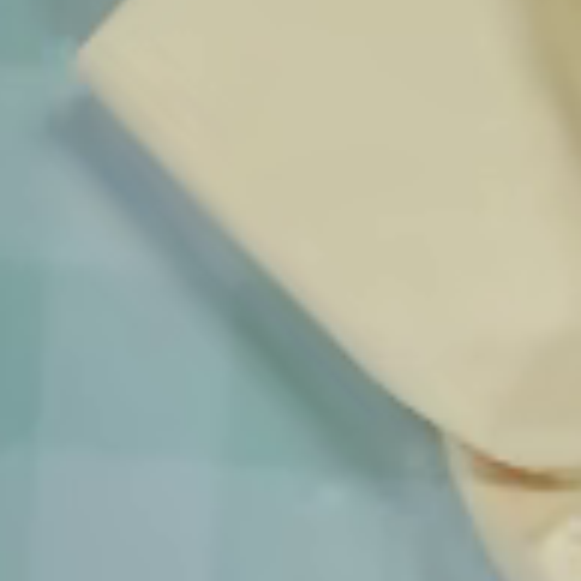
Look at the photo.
[request] what is distance of the spot at pixel 290,512 to the camera
Give it in cm.
[reply] 30.9cm, roughly.
[request] distance camera the spot at pixel 236,428
Give it in cm.
[reply] Roughly 30.8cm.
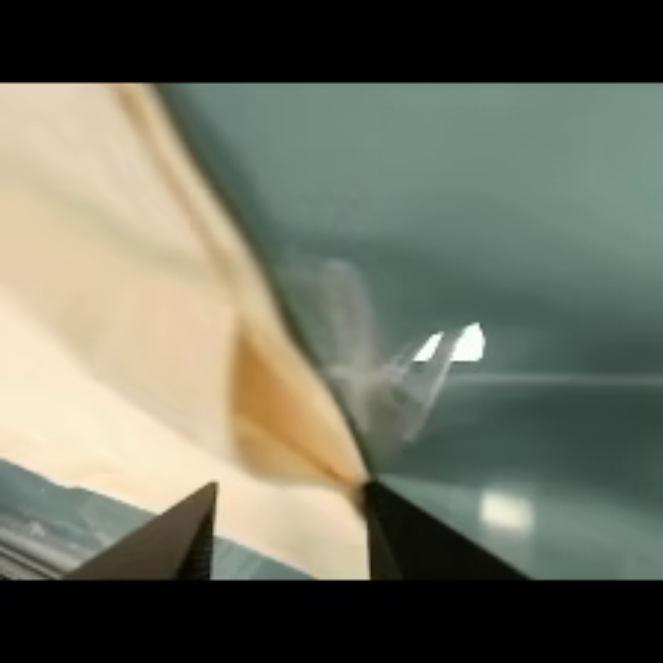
[request] what is distance of the spot at pixel 383,250 to the camera
Give it in cm.
[reply] 12.8cm, roughly.
[request] distance camera the spot at pixel 528,164
Give it in cm.
[reply] Roughly 10.2cm.
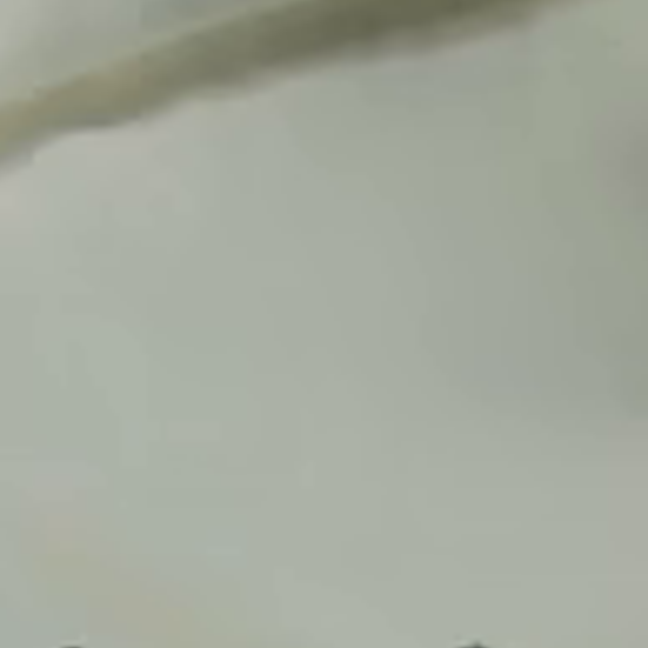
[request] what is distance of the spot at pixel 237,564 to the camera
Give it in cm.
[reply] 31.4cm, roughly.
[request] distance camera the spot at pixel 310,424
Give it in cm.
[reply] Roughly 29.2cm.
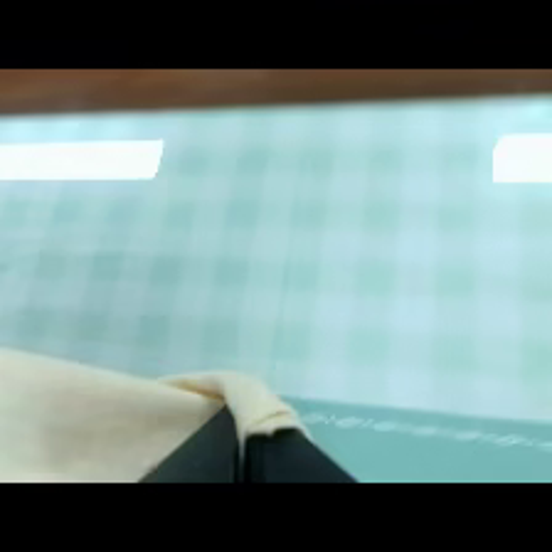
[request] what is distance of the spot at pixel 245,158 to the camera
Give it in cm.
[reply] 69.0cm, roughly.
[request] distance camera the spot at pixel 272,200
Give it in cm.
[reply] Roughly 65.9cm.
